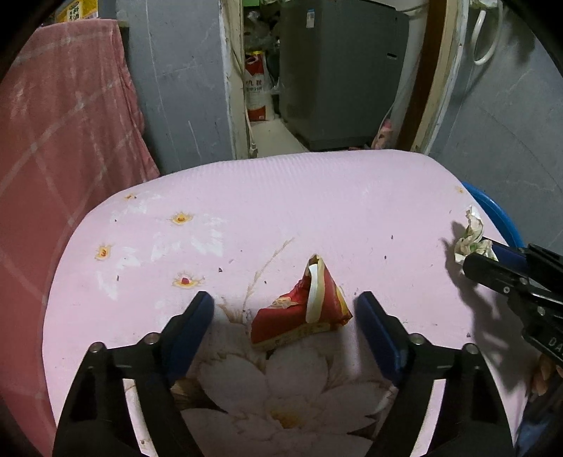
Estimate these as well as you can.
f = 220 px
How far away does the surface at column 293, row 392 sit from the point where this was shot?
About 8.6 centimetres.

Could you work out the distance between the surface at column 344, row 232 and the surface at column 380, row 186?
About 6.8 centimetres.

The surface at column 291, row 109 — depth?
About 108.9 centimetres.

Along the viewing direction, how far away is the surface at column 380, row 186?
About 17.5 centimetres.

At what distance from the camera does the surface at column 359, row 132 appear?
About 101.2 centimetres.

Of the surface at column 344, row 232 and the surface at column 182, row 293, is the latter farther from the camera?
No.

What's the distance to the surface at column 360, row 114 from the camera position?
About 91.5 centimetres.

